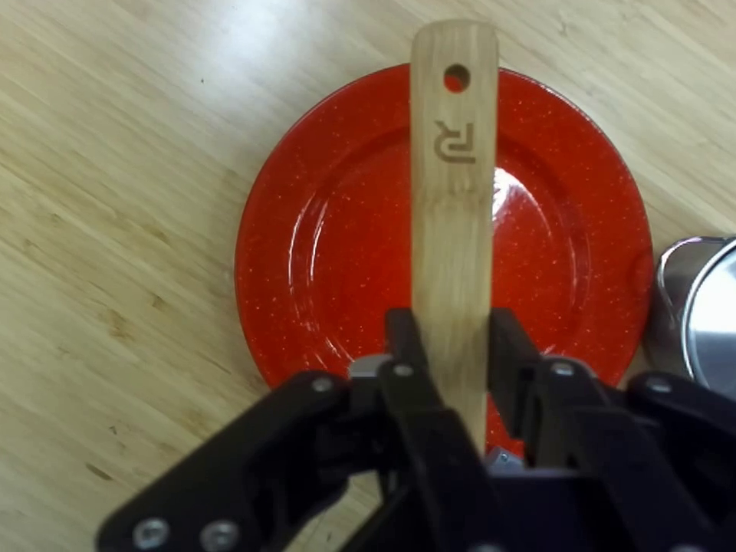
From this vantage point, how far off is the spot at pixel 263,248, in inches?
13.6 inches.
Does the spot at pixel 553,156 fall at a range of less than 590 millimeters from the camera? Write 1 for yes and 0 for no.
1
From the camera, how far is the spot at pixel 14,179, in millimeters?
353 millimeters.
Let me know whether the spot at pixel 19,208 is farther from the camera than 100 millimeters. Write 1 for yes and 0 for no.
1
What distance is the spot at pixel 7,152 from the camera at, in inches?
13.9 inches.
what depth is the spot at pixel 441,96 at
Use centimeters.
15.3 centimeters.
